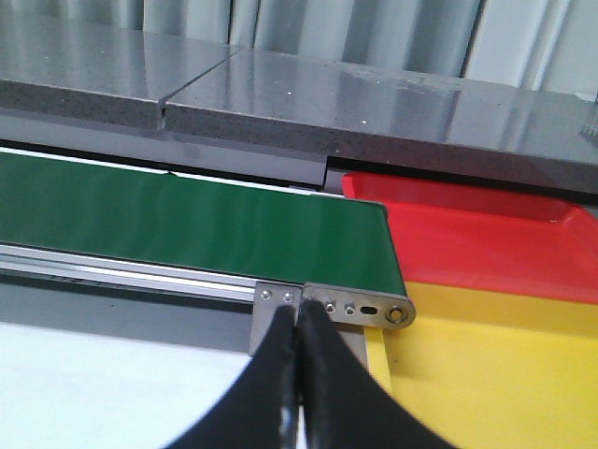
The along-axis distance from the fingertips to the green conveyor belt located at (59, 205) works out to 25.7 centimetres.
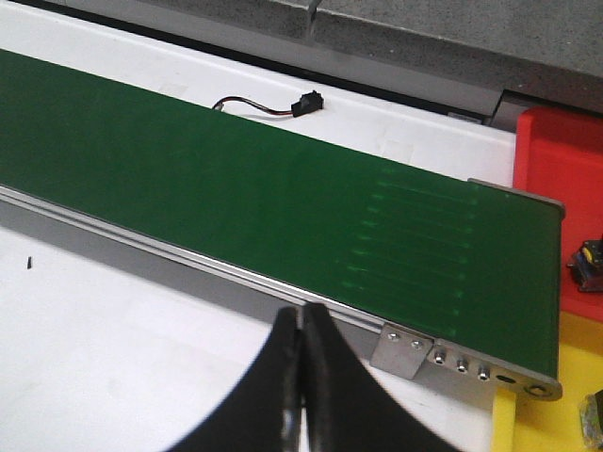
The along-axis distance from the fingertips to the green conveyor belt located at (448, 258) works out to 21.0 centimetres.
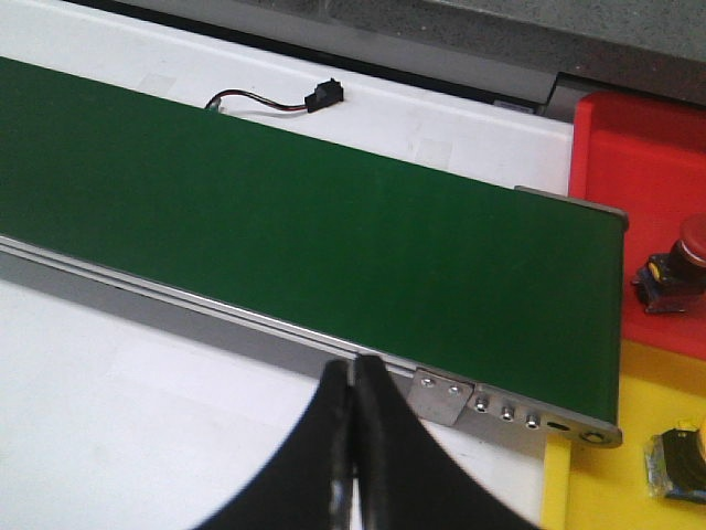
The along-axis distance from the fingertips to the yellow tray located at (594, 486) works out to 16.8 centimetres.
